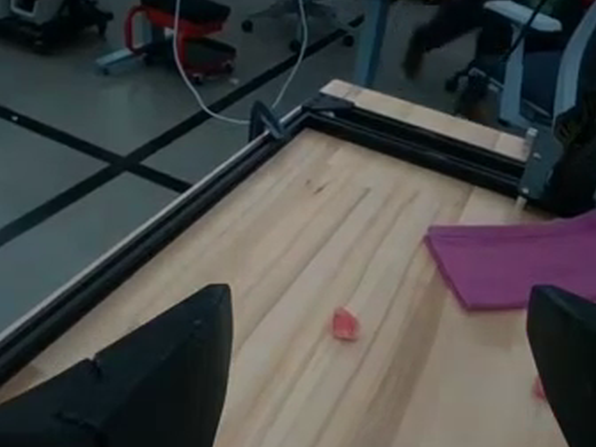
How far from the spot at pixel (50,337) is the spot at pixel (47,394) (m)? Approx. 0.442 m.
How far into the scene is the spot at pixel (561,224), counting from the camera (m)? Approx. 0.663 m.
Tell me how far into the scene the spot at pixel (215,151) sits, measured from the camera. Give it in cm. Approx. 236.6 cm.
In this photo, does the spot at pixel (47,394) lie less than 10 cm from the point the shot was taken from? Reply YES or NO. YES.
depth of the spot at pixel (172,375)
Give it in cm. Approx. 7.7 cm.
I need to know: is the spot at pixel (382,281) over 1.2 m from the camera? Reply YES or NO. NO.
